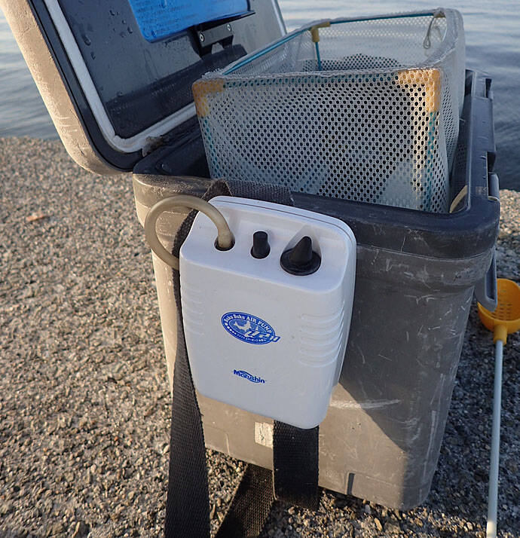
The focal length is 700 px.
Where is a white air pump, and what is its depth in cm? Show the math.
Pixel: (265, 304)
Endpoints: (234, 198), (301, 426)
Size in the image = sqrt((301 - 234)^2 + (426 - 198)^2) = 238 px
Actual size: about 16.9 cm
Distance from the camera = focal length * actual size / size in the image = 700 * 16.9 / 238 = 49.7 cm
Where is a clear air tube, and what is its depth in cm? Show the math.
Pixel: (192, 205)
Endpoints: (145, 227), (227, 221)
Size in the image = sqrt((227 - 145)^2 + (227 - 221)^2) = 82 px
Actual size: about 5.8 cm
Distance from the camera = focal length * actual size / size in the image = 700 * 5.8 / 82 = 49.5 cm
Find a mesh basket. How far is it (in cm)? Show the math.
Pixel: (344, 109)
Endpoints: (202, 127), (462, 96)
Size in the image = sqrt((462 - 202)^2 + (127 - 96)^2) = 262 px
Actual size: about 20.7 cm
Distance from the camera = focal length * actual size / size in the image = 700 * 20.7 / 262 = 55.3 cm
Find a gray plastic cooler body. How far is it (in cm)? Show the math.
Pixel: (383, 328)
Endpoints: (320, 482), (486, 78)
Size in the image = sqrt((486 - 320)^2 + (482 - 78)^2) = 437 px
Actual size: about 34.6 cm
Distance from the camera = focal length * actual size / size in the image = 700 * 34.6 / 437 = 55.4 cm
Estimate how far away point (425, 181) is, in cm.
52.5
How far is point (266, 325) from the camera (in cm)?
49.5
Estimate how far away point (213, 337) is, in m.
0.52
